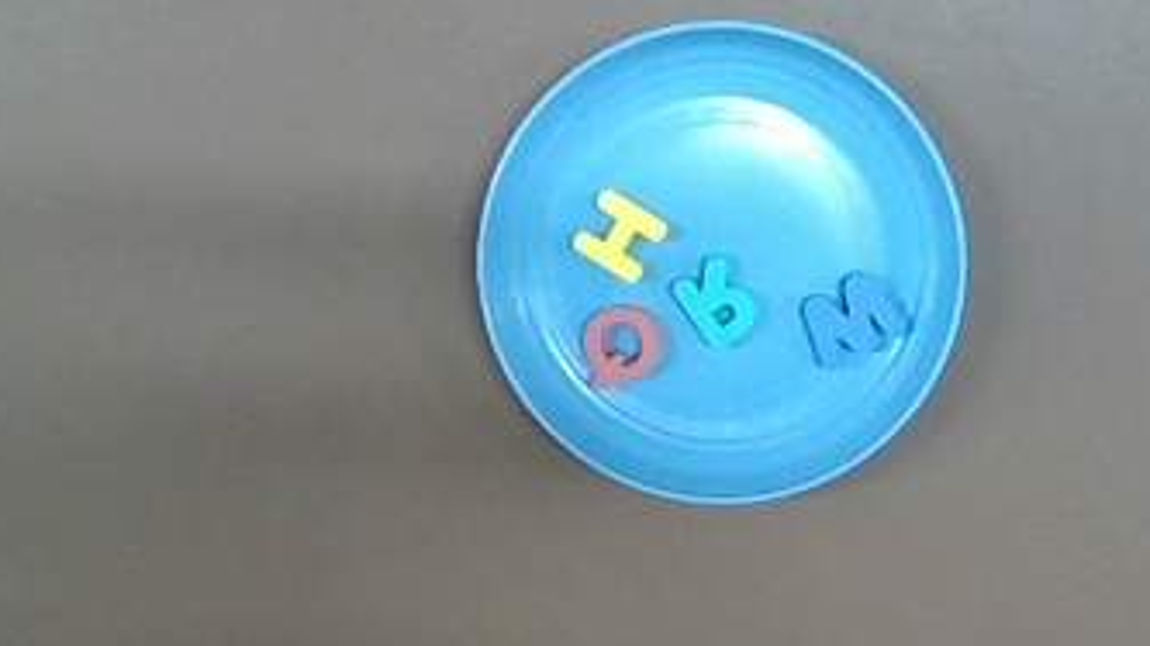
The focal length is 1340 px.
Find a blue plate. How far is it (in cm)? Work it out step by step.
Location: (723, 233)
Edge pixels: (505, 371), (938, 155)
Apparent size = √((938 − 505)² + (371 − 155)²) = 484 px
Real size ≈ 19.8 cm
Distance from the camera = focal length × real size ÷ apparent size = 1340 × 19.8 ÷ 484 = 54.8 cm
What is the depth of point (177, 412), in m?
0.585
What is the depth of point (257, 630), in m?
0.599
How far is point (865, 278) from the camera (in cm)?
55.8
